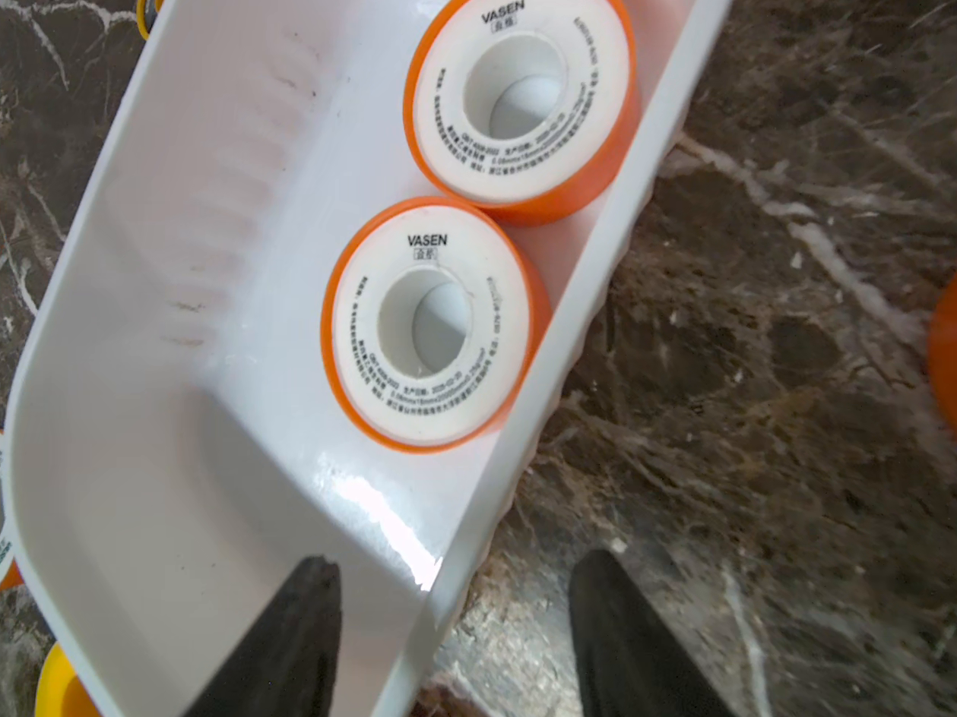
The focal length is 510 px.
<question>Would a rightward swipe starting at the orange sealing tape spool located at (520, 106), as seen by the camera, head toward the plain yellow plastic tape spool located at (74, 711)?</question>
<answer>No.</answer>
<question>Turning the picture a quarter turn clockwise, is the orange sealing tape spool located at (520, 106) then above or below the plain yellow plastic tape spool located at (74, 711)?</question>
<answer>Below.</answer>
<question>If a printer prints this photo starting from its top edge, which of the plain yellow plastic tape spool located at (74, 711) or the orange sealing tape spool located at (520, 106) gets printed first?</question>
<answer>The orange sealing tape spool.</answer>
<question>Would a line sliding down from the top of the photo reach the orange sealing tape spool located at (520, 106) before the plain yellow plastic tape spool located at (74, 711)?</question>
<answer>Yes.</answer>
